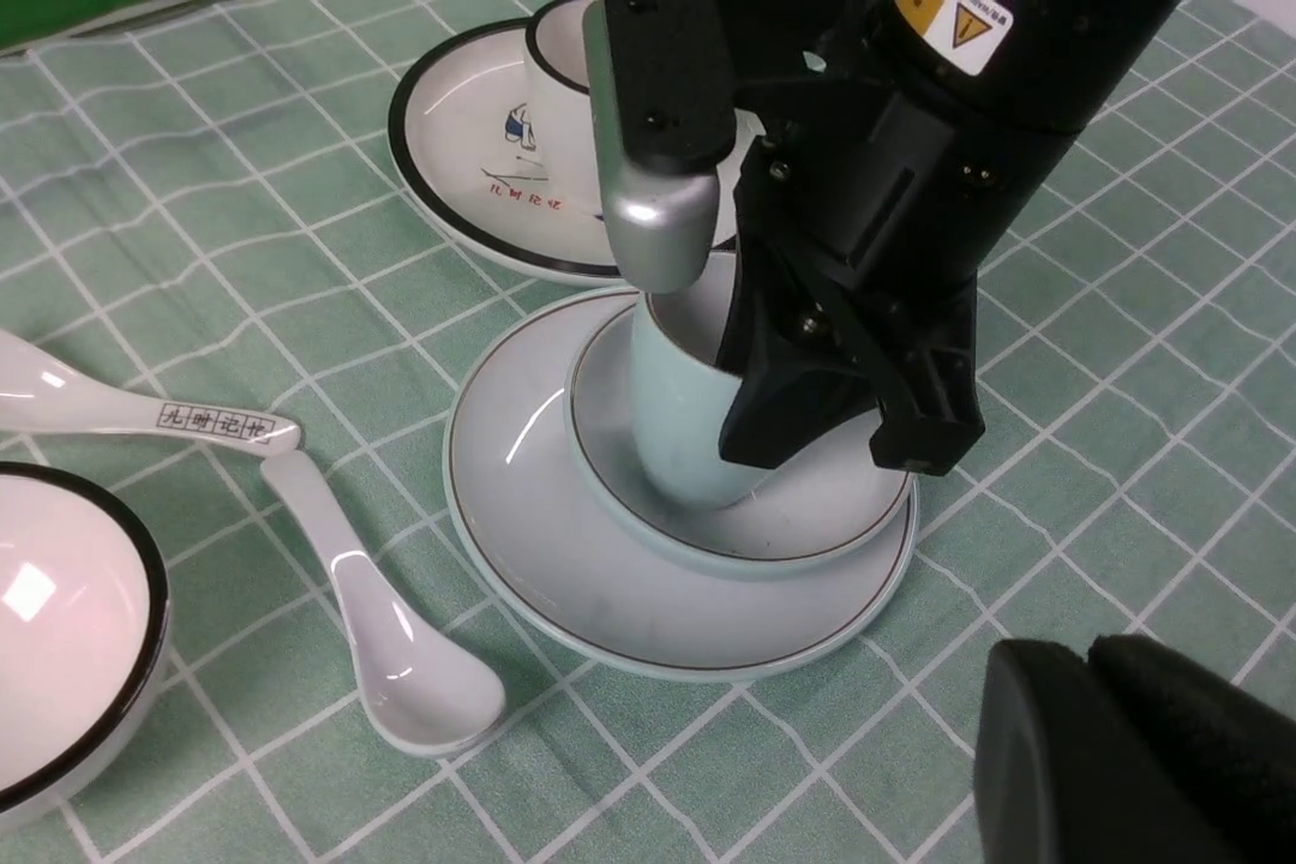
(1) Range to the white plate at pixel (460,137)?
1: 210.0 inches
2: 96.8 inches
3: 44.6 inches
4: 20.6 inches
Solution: 4
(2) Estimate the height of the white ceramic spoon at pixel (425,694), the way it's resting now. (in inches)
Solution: 0.9 inches
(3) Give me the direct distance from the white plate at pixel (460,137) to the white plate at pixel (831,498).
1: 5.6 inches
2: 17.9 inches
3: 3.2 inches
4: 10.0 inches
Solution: 4
